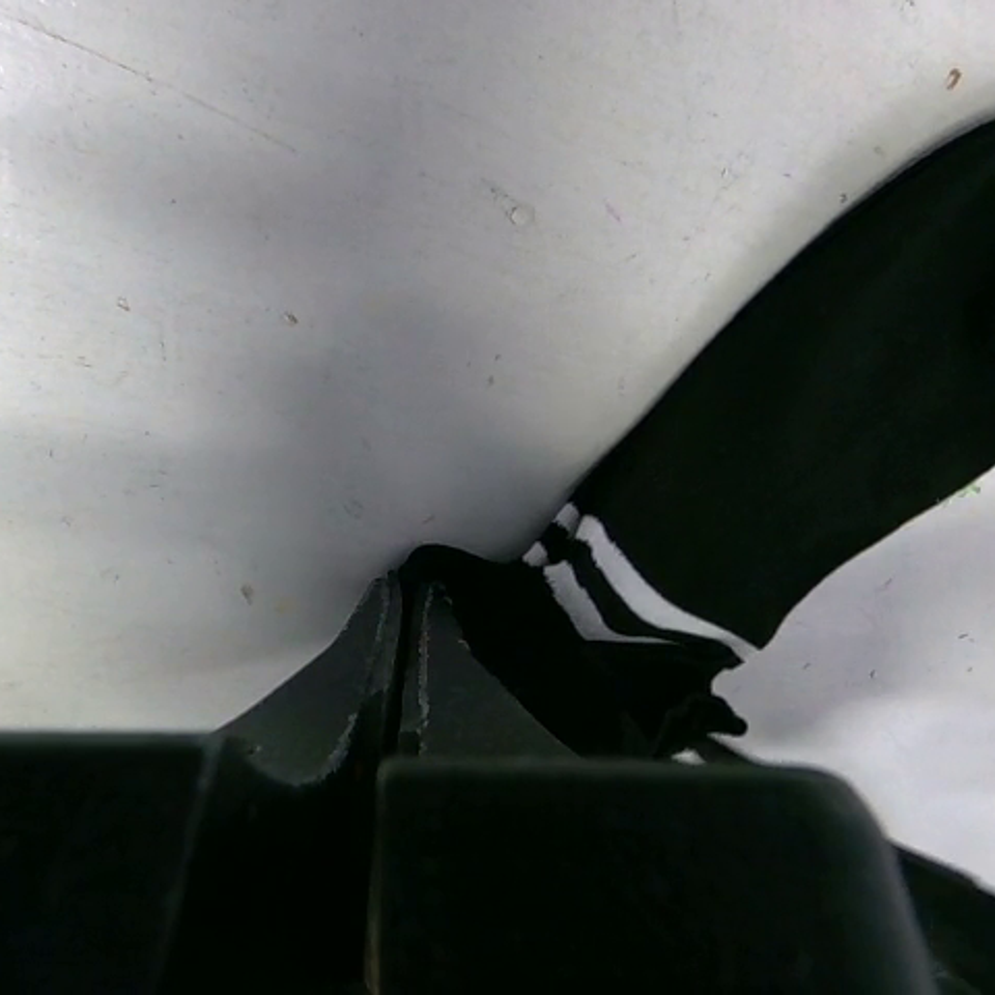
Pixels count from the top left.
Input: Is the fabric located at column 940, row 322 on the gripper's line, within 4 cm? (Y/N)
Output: N.
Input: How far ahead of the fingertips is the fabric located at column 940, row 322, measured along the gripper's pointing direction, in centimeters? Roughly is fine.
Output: 4 cm in the pointing direction.
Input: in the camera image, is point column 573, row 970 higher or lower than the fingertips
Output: In the camera image, point column 573, row 970 appears lower than the fingertips.
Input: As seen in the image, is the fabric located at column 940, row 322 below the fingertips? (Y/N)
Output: N.
